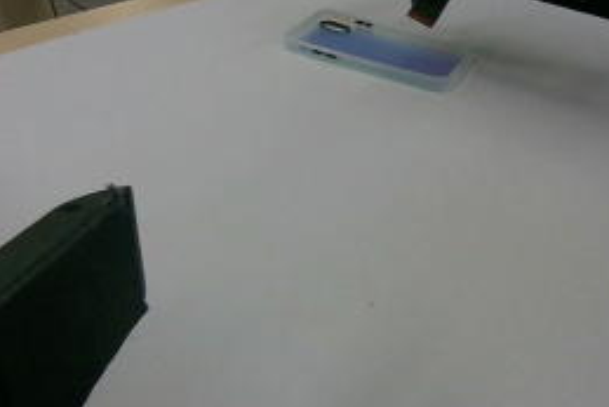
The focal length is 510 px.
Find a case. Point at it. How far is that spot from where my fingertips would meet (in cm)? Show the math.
Where the fingertips would meet: at (388, 201), depth: about 11.4 cm
Case: at (377, 50), depth: about 44.6 cm
Ahead = object depth - fingertip depth = 44.6 - 11.4 = 33.2 cm
Right of the fingertips: about 1.9 cm
Down from the fingertips: about -10.9 cm
Total distance = sqrt(ahead^2 + right^2 + down^2) = sqrt(33.2^2 + 1.9^2 + (-10.9)^2) = 35.0 cm
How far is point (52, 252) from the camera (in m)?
0.07
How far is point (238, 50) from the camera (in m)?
0.43
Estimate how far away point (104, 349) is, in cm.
7.9
